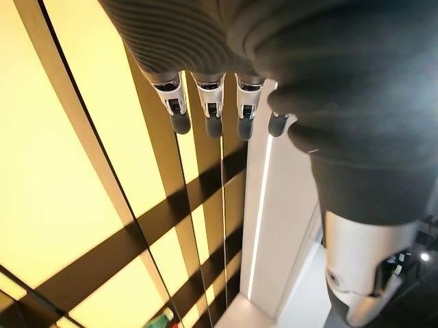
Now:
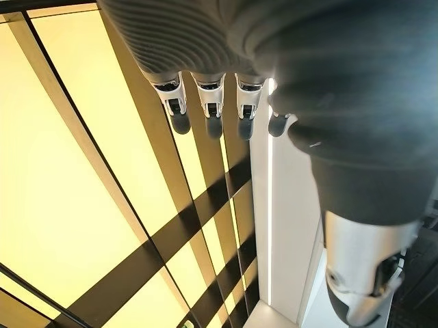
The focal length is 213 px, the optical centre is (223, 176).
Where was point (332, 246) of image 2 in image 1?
on the gripper
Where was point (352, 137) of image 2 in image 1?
on the gripper
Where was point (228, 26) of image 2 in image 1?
on the gripper
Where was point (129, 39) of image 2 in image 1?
on the gripper
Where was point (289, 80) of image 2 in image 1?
on the gripper
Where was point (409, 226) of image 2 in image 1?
on the gripper
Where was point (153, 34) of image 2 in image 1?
on the gripper
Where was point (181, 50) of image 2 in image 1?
on the gripper
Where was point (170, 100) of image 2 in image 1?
on the gripper
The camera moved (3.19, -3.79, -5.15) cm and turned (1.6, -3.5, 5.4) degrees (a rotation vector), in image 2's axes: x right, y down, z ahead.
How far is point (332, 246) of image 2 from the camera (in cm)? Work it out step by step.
In image 1: it moves with the camera, so can't triangulate
Estimated depth ≈ 9.5 cm
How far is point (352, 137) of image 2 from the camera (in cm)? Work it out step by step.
In image 1: it moves with the camera, so can't triangulate
Estimated depth ≈ 6.0 cm
